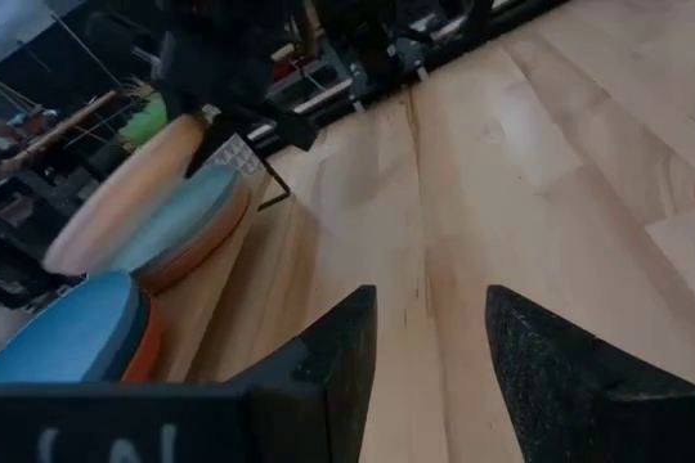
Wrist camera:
Should the blue plate located at (70, 347) be moved right or left so that it lands in the horizontal middle of the photo? Right
From the camera's view, to reach the wooden board located at (579, 174), which way must the blue plate located at (70, 347) travel horizontally? Right
To get the wooden board located at (579, 174) onto the blue plate located at (70, 347), is the required image direction down or up? Down
